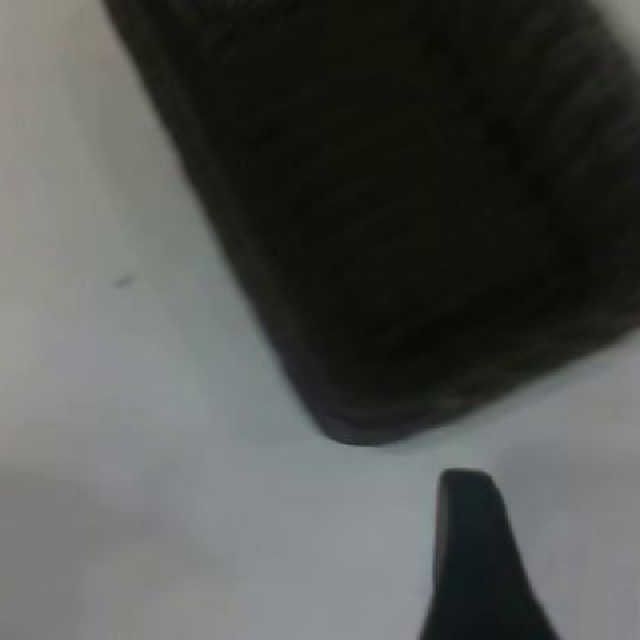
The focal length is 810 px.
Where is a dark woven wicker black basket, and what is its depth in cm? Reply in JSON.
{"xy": [419, 200], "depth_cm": 43.9}
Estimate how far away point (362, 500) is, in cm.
42.2
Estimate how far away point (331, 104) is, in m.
0.461
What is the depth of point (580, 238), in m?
0.404
